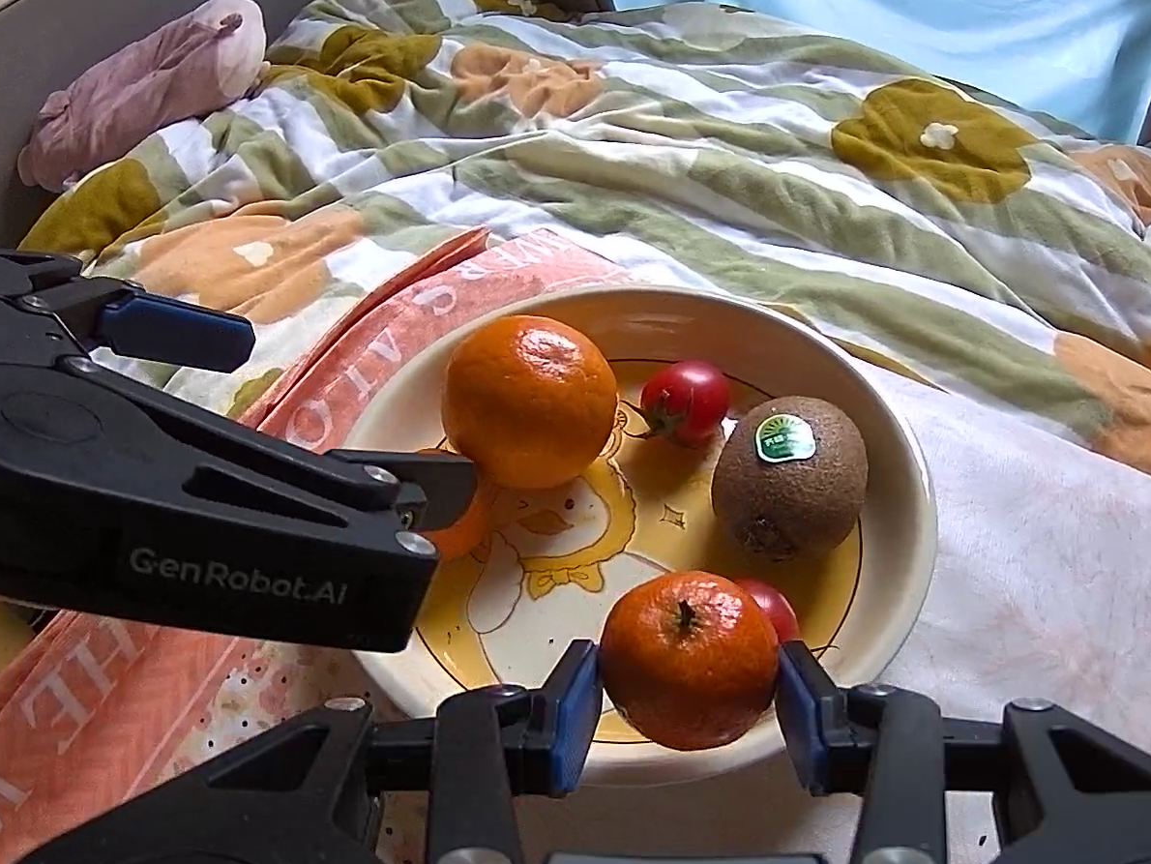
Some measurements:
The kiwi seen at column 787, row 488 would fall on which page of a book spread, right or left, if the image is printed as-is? right
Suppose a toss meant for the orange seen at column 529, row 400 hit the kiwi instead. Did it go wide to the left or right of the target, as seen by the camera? right
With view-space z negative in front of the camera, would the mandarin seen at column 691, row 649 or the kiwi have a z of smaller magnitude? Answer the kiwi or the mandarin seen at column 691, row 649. the mandarin
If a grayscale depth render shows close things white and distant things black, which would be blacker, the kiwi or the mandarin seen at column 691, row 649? the kiwi
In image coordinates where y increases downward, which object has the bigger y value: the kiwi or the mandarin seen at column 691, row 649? the mandarin
